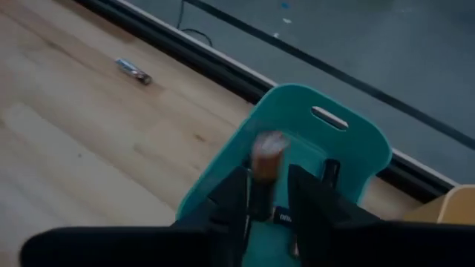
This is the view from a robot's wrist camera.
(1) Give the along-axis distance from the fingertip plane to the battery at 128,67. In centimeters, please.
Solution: Approximately 16.8 centimetres.
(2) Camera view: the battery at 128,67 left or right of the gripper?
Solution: Left.
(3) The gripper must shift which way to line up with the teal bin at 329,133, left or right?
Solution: Right.
